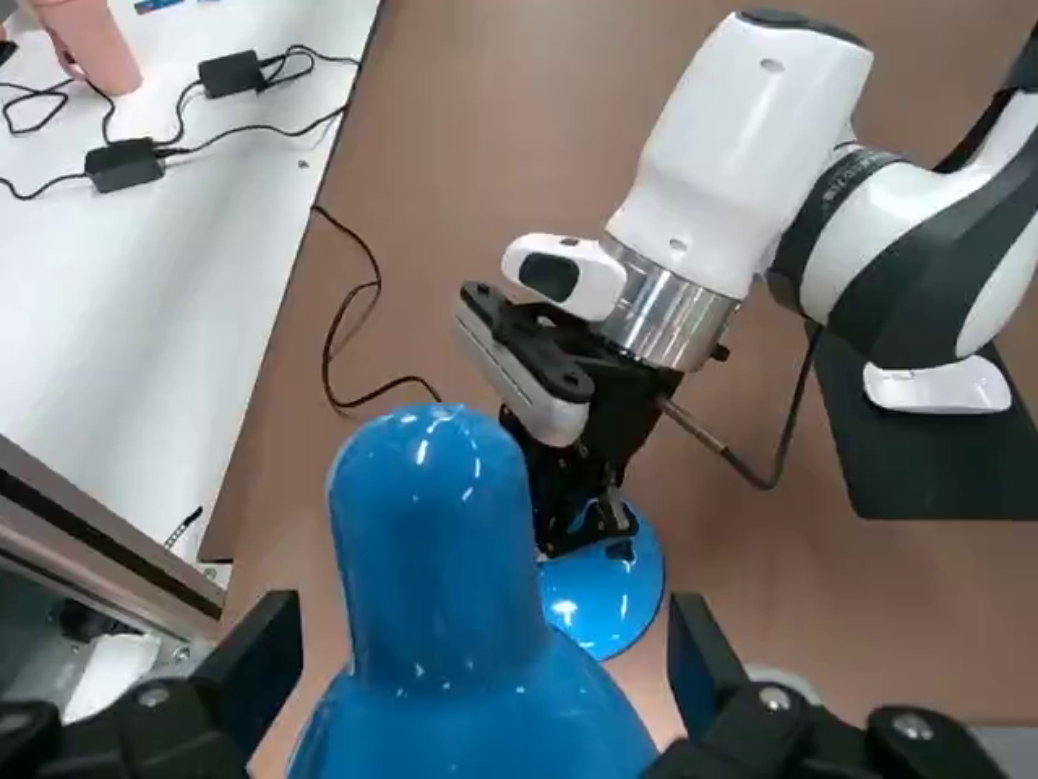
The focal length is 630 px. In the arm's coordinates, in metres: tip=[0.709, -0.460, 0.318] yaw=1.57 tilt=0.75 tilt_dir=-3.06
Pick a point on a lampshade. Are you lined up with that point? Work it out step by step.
Lampshade: at (485, 641)
Going straight down, the gripper lands at: (488, 602)
Error right in the picture ~ 0.003 m
Error up in the picture ~ -0.015 m
Picture right, in the arm's axes = (cos(yaw), sin(yaw)) = (cos(1.57), sin(1.57)) = (0.001, 1.000)
Picture up, in the arm's axes = (-sin(yaw), cos(yaw)) = (-1.000, 0.001)
Move = error right * picture right + error up * picture up = 0.003 * (0.001, 1.000) + (-0.015) * (-1.000, 0.001) = (0.015, 0.003) m
Target = tip + move = (0.709, -0.460) + (0.015, 0.003) = (0.724, -0.457) m
Length of the move = sqrt(0.015**2 + 0.003**2) = 0.015 m
Lined up (within 0.02 m)? 0.015 < 0.02, so yes
